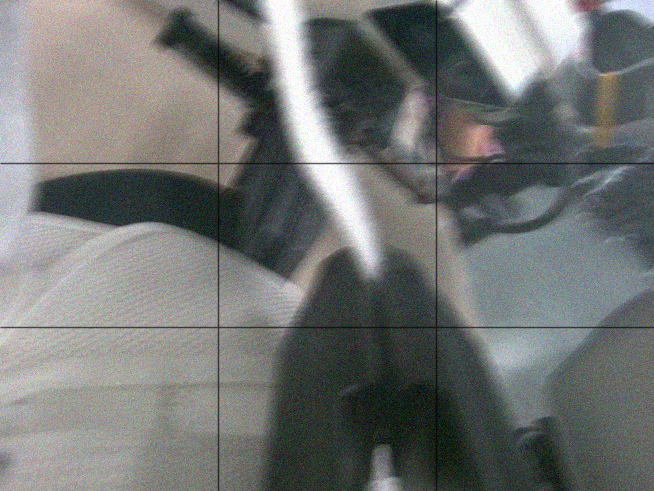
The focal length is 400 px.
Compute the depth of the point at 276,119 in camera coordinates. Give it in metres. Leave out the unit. 0.140
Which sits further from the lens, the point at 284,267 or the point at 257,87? point at 257,87
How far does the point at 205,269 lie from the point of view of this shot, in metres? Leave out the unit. 0.102
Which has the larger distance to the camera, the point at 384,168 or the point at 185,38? point at 384,168
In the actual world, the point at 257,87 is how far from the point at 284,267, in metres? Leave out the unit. 0.069
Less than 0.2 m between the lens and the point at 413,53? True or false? True
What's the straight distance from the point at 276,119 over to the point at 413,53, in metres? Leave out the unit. 0.050
